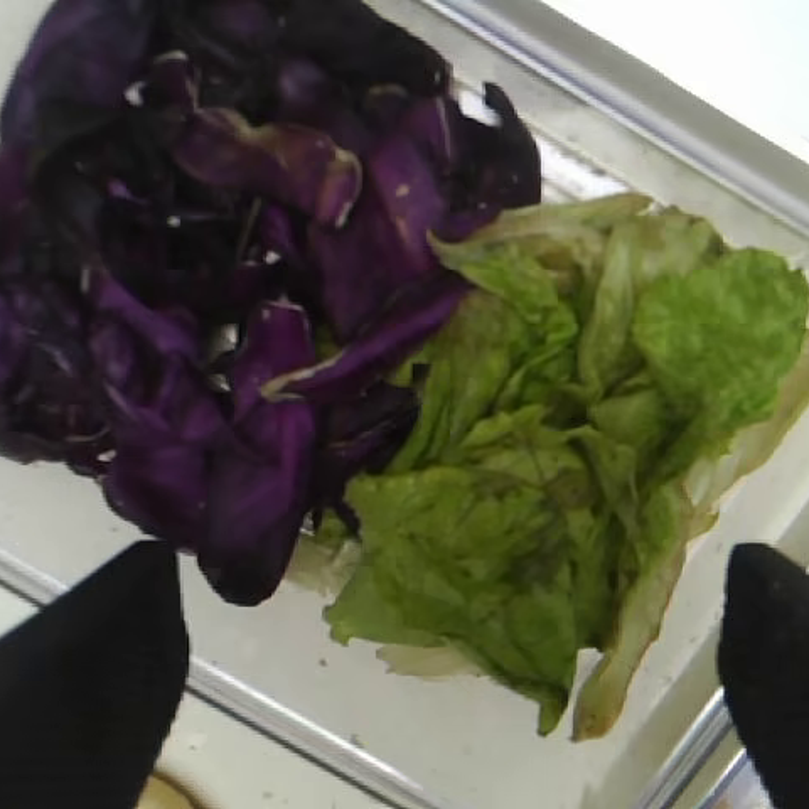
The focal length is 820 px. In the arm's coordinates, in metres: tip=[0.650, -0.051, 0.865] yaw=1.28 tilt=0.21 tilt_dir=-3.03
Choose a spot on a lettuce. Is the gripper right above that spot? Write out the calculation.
Lettuce: at (568, 455)
Where the gripper would land: (470, 506)
Offset right in the image ≈ 0.019 m
Offset up in the image ≈ 0.009 m
Image right, in the arm's axes = (cos(yaw), sin(yaw)) = (cos(1.28), sin(1.28)) = (0.287, 0.958)
Image up, in the arm's axes = (-sin(yaw), cos(yaw)) = (-0.958, 0.287)
Move = offset right · image right + offset up · image up = 0.019 · (0.287, 0.958) + 0.009 · (-0.958, 0.287) = (-0.003, 0.021) m
Goal = tip + move = (0.650, -0.051) + (-0.003, 0.021) = (0.647, -0.030) m
Length of the move = √((-0.003)² + 0.021²) = 0.021 m
Lined up (within 0.02 m)? 0.021 ≥ 0.02, so no
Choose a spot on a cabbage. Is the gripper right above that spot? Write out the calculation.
Cabbage: at (199, 287)
Where the gripper would land: (470, 506)
Offset right in the image ≈ -0.056 m
Offset up in the image ≈ 0.042 m
Image right, in the arm's axes = (cos(yaw), sin(yaw)) = (cos(1.28), sin(1.28)) = (0.287, 0.958)
Image up, in the arm's axes = (-sin(yaw), cos(yaw)) = (-0.958, 0.287)
Move = offset right · image right + offset up · image up = -0.056 · (0.287, 0.958) + 0.042 · (-0.958, 0.287) = (-0.056, -0.042) m
Goal = tip + move = (0.650, -0.051) + (-0.056, -0.042) = (0.594, -0.093) m
Length of the move = √((-0.056)² + (-0.042)²) = 0.070 m
Lined up (within 0.02 m)? 0.070 ≥ 0.02, so no
